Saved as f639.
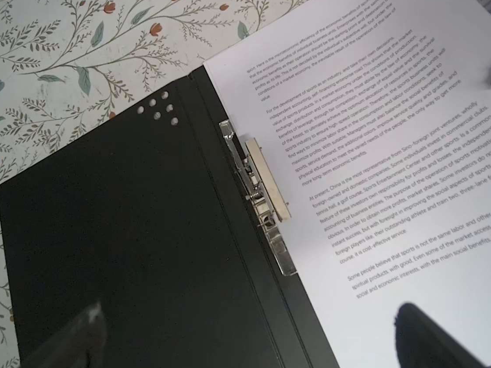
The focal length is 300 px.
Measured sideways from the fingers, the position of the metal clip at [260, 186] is 0.5 in to the right.
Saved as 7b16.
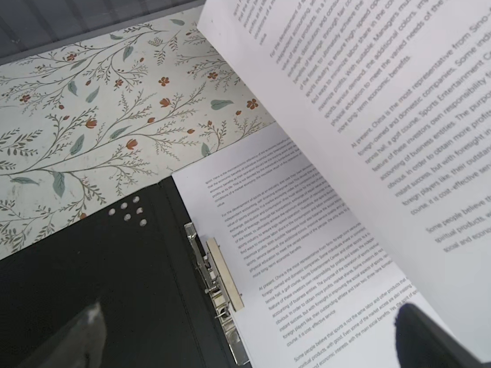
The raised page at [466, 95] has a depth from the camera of 5.2 in.
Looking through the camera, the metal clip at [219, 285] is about 11.6 in away.
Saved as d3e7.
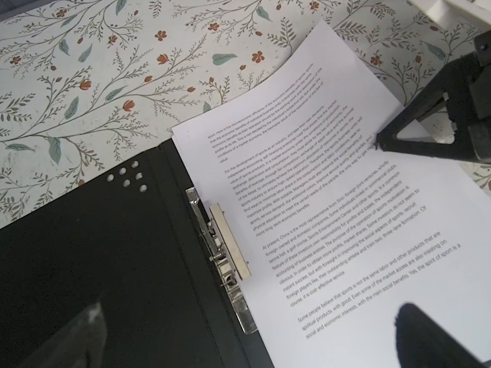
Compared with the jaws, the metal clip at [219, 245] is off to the left.
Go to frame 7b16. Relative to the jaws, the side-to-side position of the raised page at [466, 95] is 3.9 in to the right.
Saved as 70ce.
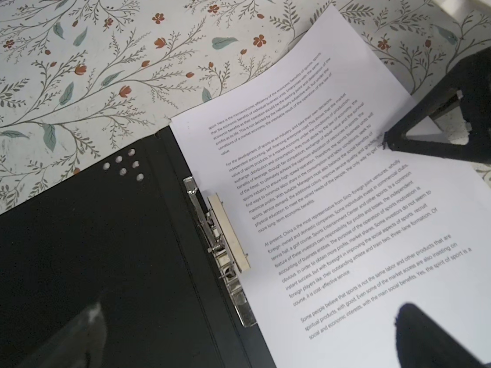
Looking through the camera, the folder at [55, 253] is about 11.4 in away.
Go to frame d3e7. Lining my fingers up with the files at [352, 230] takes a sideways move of 4.0 in to the right.
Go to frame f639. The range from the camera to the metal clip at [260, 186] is 9.8 in.
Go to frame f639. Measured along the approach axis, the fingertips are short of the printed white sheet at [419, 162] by 5.7 in.
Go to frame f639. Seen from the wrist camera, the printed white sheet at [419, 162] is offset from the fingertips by 5.5 in to the right.
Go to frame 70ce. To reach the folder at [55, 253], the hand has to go left.
